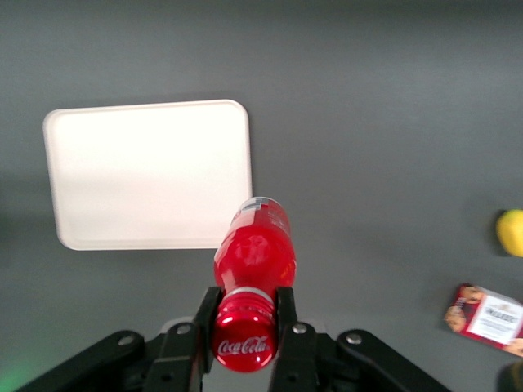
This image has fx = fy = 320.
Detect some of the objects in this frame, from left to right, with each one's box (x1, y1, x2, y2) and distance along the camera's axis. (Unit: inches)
white rectangular tray: [43, 100, 252, 250], 22.6 in
red snack package: [445, 283, 523, 357], 20.8 in

